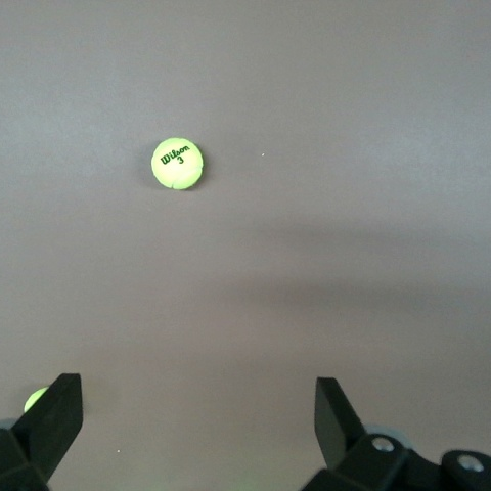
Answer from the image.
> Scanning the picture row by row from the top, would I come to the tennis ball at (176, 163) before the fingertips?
Yes.
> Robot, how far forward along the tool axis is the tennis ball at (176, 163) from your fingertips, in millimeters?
363 mm.
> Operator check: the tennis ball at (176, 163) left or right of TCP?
Left.
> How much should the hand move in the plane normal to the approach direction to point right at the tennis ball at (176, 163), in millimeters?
Left: 52 mm, up: 143 mm.
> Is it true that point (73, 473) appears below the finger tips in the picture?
Yes.
